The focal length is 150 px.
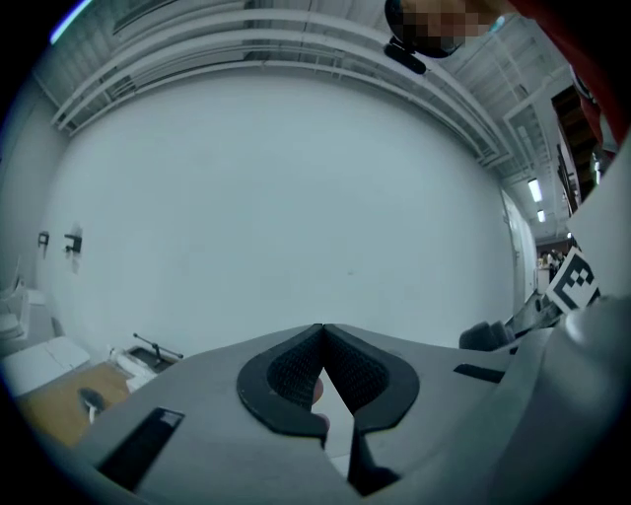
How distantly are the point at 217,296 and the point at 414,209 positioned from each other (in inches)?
39.49

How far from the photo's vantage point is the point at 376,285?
0.601m

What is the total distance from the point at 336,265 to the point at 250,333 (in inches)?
16.10

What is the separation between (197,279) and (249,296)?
210mm

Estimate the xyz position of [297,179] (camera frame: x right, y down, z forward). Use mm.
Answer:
(-90, -310, 597)

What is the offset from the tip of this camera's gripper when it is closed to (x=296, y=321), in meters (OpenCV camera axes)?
(-0.088, 0.202, 0.400)

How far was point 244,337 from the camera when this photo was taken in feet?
1.502

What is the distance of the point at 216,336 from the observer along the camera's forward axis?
0.434 m

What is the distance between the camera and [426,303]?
64.9 cm

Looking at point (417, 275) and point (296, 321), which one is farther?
point (417, 275)

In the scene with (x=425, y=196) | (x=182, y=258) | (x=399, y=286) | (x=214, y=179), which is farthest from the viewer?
(x=425, y=196)

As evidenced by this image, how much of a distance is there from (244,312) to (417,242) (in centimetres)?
84.7

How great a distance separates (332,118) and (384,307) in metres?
1.057

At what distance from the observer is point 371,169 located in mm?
696

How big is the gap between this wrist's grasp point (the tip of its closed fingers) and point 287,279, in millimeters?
437

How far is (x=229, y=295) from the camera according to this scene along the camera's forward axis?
1.548 feet

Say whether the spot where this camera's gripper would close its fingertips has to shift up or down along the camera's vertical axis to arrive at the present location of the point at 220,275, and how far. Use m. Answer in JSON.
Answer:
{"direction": "down", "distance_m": 0.035}

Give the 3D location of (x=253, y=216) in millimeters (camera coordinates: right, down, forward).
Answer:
(-246, -133, 534)

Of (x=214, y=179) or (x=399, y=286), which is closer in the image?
(x=214, y=179)

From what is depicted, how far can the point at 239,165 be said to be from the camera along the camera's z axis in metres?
0.552

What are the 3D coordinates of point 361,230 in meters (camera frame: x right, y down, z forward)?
(0.186, -0.091, 0.624)

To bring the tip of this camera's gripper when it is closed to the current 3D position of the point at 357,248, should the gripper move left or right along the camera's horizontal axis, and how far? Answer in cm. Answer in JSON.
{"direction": "right", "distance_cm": 15.5}

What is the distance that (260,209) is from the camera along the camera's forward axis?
54.4 cm

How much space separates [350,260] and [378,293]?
18.9cm

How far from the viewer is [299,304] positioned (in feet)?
1.713

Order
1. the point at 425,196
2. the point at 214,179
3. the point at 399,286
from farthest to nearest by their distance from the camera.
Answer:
the point at 425,196, the point at 399,286, the point at 214,179
